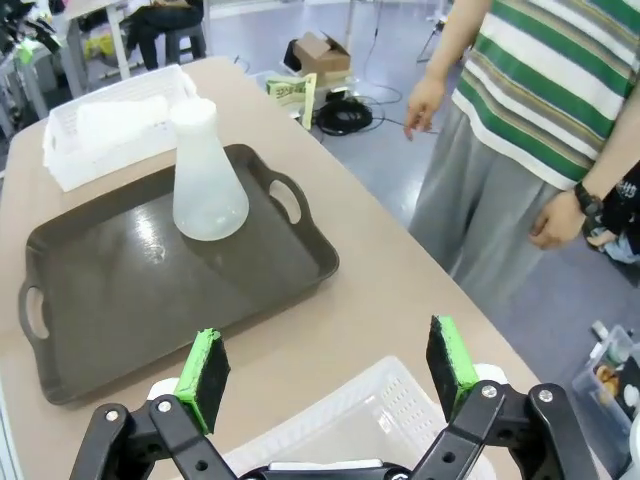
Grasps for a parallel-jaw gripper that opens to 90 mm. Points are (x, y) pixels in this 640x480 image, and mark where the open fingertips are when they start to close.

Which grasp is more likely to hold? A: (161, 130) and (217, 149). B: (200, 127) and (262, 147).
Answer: A

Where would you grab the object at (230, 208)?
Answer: [[165, 144], [228, 127]]

